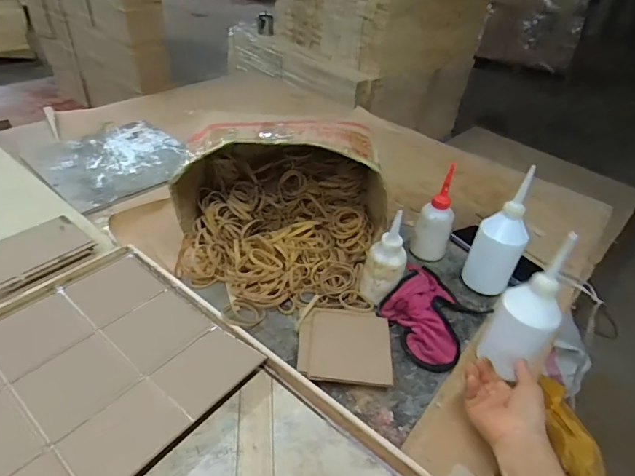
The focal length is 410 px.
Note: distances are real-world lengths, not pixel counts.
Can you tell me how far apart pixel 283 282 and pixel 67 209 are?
46.6 centimetres

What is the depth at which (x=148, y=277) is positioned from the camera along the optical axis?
63.1cm

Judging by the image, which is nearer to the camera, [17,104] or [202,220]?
[202,220]

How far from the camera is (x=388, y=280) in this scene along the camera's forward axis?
582mm

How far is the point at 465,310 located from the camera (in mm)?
637

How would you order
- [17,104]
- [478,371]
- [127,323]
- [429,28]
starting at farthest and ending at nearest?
[429,28] > [17,104] > [127,323] > [478,371]

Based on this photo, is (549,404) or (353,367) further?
(549,404)

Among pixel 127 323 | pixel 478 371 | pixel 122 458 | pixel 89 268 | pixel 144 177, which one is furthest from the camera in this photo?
pixel 144 177

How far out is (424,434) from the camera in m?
0.486

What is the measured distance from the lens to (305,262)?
650 mm

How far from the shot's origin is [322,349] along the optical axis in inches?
20.74

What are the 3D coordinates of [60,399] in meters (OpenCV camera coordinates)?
(-0.301, 0.189, 0.480)

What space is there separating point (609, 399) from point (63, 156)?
171.3 cm

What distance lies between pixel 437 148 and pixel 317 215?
533 millimetres

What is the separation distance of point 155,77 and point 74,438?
108.0cm

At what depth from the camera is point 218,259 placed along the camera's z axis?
2.126 feet

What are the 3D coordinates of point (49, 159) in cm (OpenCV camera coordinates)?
(-58.5, -17.3, 89.5)

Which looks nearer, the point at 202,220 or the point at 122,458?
the point at 122,458

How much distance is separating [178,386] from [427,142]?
878 millimetres

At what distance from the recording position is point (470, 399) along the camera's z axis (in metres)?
0.479

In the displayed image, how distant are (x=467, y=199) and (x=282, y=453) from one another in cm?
68.1

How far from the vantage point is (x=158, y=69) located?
122.1cm

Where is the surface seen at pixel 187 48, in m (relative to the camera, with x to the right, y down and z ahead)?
(-0.740, -1.081, 2.329)
